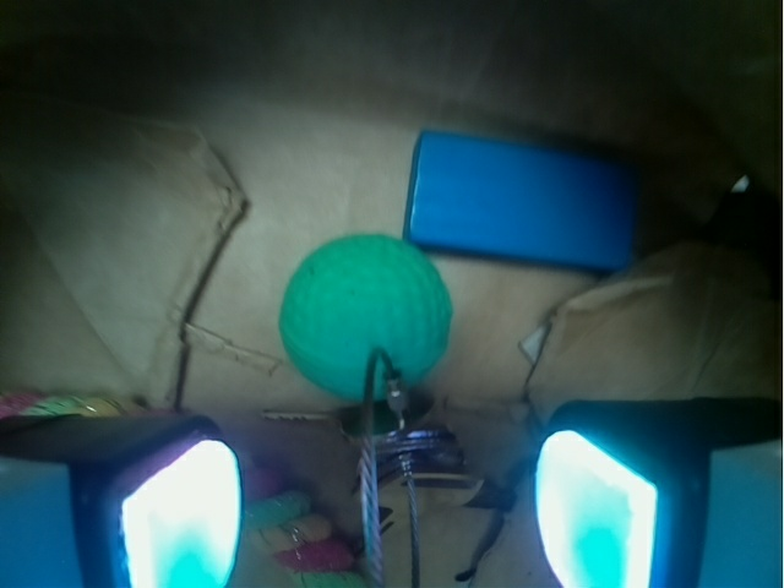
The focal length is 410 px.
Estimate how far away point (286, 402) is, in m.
0.115
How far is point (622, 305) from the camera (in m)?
0.119
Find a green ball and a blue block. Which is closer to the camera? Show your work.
Green ball: at (364, 312), depth: about 8.2 cm
Blue block: at (521, 200), depth: about 10.4 cm
Comparison: 8.2 < 10.4
Answer: green ball
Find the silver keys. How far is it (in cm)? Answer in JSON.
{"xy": [410, 447], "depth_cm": 9.0}
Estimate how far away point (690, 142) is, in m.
0.105
